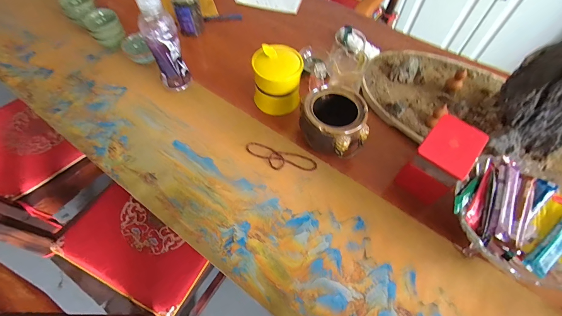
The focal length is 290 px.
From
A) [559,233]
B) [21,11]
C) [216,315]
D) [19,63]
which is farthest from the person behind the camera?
[216,315]

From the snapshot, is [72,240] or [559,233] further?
[72,240]

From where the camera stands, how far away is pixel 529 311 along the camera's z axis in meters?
0.472

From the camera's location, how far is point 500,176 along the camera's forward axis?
1.594 feet

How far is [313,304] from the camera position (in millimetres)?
473

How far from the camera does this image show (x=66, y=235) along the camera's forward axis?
0.800 m

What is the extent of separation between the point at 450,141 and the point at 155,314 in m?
0.775

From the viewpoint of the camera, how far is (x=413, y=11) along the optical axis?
1.564m

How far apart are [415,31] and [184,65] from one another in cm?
150.1

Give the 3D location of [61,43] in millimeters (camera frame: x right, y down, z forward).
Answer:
(-598, -314, 781)

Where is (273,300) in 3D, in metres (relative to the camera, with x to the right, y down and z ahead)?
(-0.012, 0.234, 0.471)

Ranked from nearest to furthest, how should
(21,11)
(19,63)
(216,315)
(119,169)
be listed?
1. (119,169)
2. (19,63)
3. (21,11)
4. (216,315)

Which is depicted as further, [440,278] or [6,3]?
[6,3]

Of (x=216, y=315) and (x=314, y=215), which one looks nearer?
(x=314, y=215)

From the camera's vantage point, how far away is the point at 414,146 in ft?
2.054

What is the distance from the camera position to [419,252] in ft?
1.703

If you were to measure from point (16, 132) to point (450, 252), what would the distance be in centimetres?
132.2

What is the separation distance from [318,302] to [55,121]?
682 millimetres

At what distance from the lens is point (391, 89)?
0.697 meters

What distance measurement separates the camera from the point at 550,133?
51.1cm

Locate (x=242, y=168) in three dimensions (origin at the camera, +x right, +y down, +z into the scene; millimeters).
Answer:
(-81, 22, 599)

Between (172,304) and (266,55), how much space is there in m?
0.656

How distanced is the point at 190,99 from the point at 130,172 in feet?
0.714
